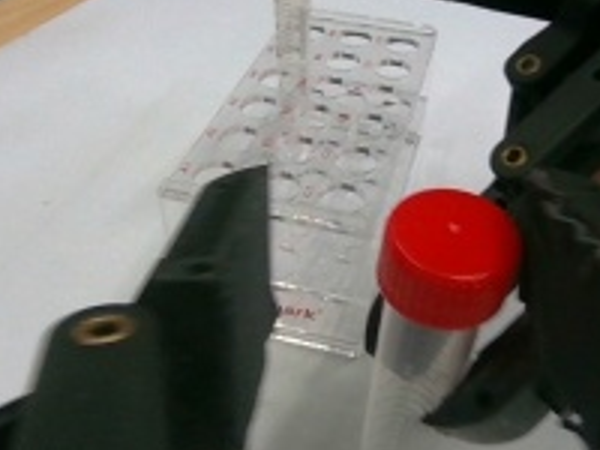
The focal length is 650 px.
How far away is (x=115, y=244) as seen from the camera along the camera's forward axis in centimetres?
31.8

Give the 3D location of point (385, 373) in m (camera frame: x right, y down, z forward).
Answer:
(0.015, 0.026, 0.116)

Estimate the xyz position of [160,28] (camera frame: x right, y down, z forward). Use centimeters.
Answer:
(-10.1, -14.3, 47.5)

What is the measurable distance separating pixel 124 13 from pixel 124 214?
227mm

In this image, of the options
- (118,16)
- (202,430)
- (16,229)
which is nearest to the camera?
(202,430)

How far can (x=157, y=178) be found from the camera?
13.88 inches

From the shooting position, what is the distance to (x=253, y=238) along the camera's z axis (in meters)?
0.094

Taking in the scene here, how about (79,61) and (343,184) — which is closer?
(343,184)

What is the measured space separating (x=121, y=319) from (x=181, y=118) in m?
0.332

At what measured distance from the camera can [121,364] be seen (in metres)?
0.067

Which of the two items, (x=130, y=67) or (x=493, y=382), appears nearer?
(x=493, y=382)

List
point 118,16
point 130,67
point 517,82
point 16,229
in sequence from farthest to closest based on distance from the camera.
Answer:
point 118,16 → point 130,67 → point 16,229 → point 517,82

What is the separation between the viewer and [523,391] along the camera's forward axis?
109mm

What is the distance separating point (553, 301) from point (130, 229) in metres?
0.260

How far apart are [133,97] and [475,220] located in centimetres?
34.7

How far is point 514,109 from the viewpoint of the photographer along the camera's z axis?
139 millimetres

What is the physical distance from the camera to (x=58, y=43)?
0.461m

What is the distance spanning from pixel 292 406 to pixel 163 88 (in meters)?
0.242

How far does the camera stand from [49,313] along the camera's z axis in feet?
0.942

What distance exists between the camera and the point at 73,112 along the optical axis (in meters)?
0.398

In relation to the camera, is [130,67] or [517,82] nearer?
[517,82]

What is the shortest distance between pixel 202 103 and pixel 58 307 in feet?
0.543

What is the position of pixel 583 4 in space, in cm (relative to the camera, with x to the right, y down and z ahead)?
(6.0, -4.6, 13.2)
